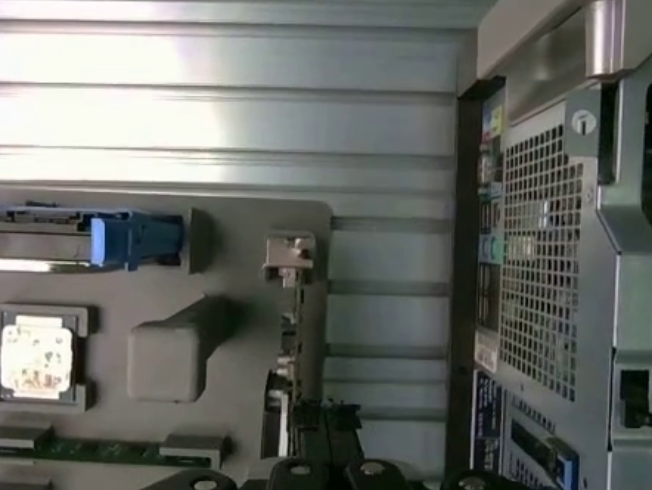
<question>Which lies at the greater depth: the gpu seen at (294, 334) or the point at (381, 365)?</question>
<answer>The point at (381, 365)</answer>
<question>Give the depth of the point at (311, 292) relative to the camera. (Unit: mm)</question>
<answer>359mm</answer>
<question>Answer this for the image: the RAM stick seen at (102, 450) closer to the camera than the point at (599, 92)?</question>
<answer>No</answer>
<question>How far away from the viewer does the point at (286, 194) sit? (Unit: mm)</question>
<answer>363mm</answer>
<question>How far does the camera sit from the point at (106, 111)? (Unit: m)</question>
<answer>0.357m</answer>
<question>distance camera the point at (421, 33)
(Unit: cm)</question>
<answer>36.2cm</answer>
